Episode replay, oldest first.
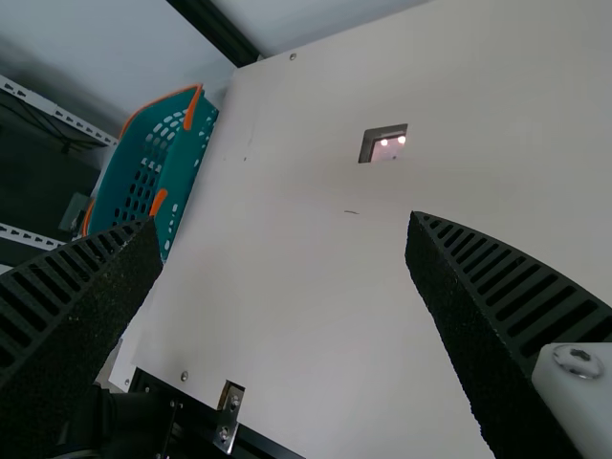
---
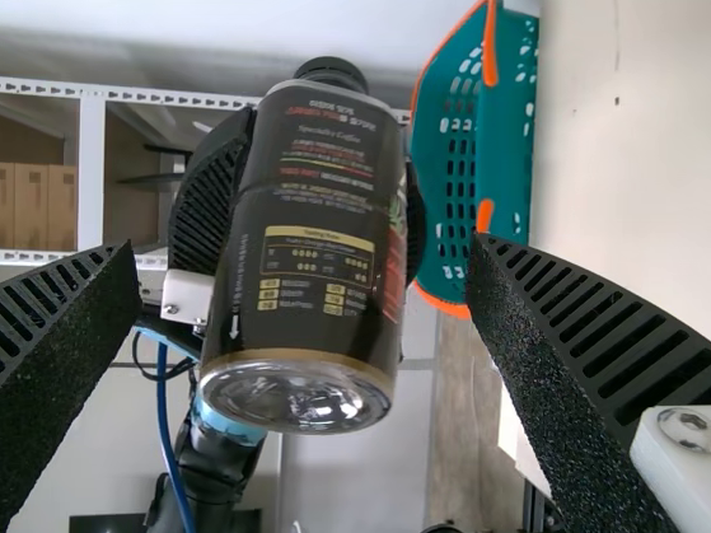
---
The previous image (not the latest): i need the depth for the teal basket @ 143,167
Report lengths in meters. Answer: Roughly 0.881 m.
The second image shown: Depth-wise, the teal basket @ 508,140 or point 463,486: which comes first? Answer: The teal basket @ 508,140.
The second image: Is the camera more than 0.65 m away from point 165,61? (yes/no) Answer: Yes.
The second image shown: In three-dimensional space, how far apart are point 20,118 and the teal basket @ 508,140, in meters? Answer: Roughly 1.346 m.
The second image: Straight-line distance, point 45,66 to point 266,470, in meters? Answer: Roughly 2.039 m.
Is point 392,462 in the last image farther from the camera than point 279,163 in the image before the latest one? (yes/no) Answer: Yes.
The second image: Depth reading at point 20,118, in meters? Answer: Roughly 1.307 m.
